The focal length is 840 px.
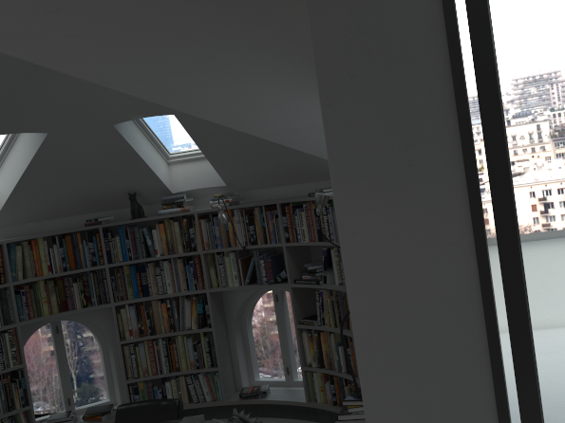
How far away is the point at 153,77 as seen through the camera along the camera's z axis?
4.18 m

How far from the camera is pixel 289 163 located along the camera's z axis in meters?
7.48

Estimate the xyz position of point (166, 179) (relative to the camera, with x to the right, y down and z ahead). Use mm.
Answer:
(-1134, -311, 8253)

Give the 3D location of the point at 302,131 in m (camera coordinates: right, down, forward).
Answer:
(0.11, -0.46, 4.82)

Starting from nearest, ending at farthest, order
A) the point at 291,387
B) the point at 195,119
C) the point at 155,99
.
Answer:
the point at 155,99
the point at 195,119
the point at 291,387

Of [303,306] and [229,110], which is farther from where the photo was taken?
[303,306]

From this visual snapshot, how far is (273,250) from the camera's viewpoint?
796 centimetres

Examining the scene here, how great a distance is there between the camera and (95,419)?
8.14m

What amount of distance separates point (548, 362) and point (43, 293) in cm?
461

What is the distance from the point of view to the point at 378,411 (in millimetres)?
3376

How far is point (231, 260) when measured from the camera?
26.5 feet

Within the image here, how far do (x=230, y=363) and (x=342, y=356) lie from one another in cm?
160

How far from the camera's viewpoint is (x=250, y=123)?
4.71 m

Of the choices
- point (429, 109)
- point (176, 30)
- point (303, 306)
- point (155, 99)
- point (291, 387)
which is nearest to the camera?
point (429, 109)

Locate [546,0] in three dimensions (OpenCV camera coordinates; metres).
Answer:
(5.93, -4.74, 18.89)

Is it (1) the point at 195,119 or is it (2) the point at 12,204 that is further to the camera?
(2) the point at 12,204

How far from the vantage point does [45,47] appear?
12.8 feet

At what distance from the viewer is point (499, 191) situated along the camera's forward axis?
3.20m

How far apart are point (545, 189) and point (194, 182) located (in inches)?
515

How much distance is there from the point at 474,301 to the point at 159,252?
5.33 metres

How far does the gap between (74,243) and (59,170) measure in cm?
80

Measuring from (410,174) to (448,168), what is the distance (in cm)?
15

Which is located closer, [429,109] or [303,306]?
[429,109]
